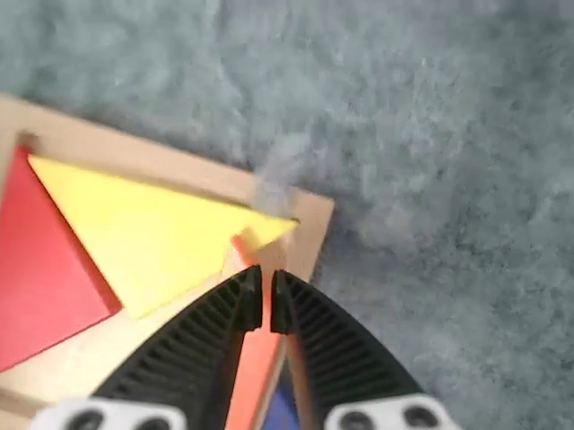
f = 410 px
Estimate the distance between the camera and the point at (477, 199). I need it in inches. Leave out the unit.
5.9
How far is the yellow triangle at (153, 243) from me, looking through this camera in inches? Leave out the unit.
5.7
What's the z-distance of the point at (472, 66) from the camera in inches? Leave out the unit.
5.7
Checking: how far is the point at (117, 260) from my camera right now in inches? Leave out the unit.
5.8
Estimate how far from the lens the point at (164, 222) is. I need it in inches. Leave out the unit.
5.7
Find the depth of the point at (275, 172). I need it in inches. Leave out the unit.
6.0
